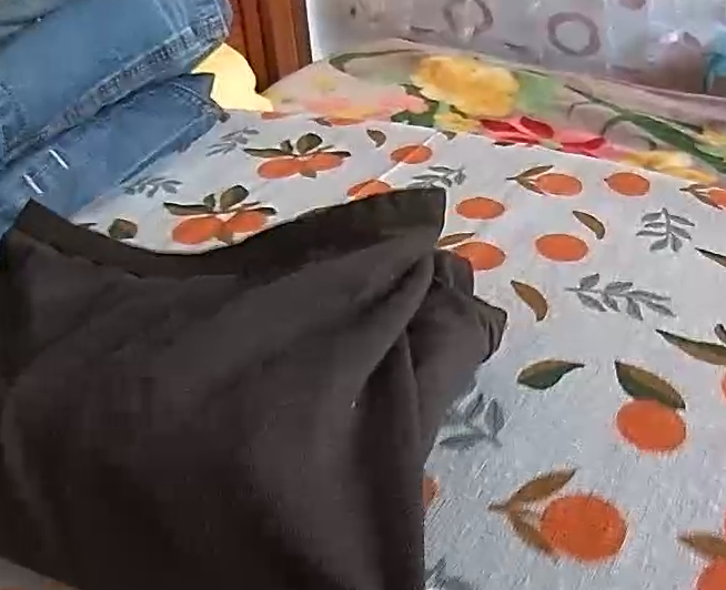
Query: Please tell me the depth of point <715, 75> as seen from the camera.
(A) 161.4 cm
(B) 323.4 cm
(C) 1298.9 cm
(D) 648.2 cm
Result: A
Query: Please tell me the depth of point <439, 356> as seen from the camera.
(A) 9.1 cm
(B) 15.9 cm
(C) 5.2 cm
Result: B
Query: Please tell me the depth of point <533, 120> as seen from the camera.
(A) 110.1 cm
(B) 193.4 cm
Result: A
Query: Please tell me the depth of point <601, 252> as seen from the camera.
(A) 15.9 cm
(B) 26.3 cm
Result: B
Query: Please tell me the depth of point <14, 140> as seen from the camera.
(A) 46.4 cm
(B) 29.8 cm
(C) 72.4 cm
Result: B
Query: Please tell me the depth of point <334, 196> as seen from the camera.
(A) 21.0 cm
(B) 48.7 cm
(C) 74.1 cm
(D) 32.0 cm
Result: D
